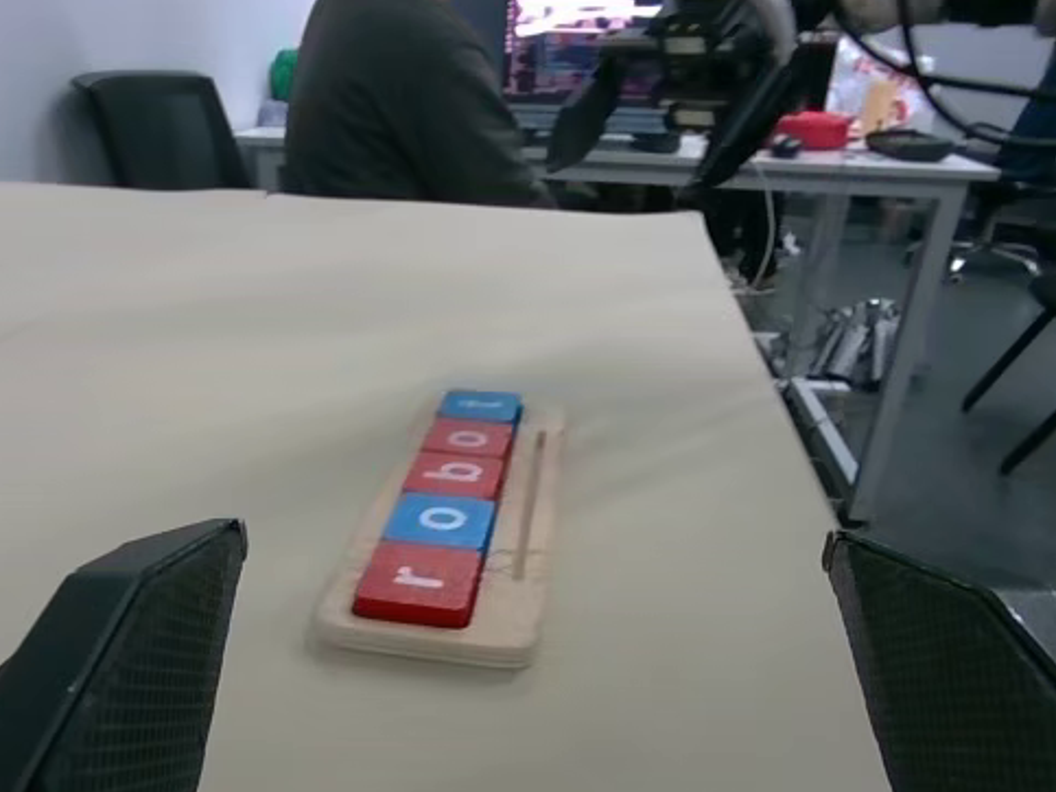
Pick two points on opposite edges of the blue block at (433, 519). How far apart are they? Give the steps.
Actual size ≈ 2.9 cm
Edge pixels: (392, 515), (492, 526)
Size in pixels = √((492 - 392)² + (526 - 515)²) = 101 px
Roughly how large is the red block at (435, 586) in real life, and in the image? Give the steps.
Actual size ≈ 3.0 cm
Edge pixels: (362, 579), (475, 591)
Size in pixels = √((475 - 362)² + (591 - 579)²) = 114 px
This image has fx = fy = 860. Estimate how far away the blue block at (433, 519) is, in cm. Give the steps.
Depth = focal length × actual size / size in pixels = 860 × 2.9 / 101 = 24.7 cm
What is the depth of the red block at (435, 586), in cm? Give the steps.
Depth = focal length × actual size / size in pixels = 860 × 3.0 / 114 = 22.6 cm
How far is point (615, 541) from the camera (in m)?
0.267
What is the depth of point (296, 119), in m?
0.950
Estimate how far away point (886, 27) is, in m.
0.382
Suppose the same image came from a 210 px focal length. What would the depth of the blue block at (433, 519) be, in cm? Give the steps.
Depth = focal length × actual size / size in pixels = 210 × 2.9 / 101 = 6.0 cm
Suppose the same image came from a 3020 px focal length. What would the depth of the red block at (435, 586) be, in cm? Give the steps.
Depth = focal length × actual size / size in pixels = 3020 × 3.0 / 114 = 79.5 cm
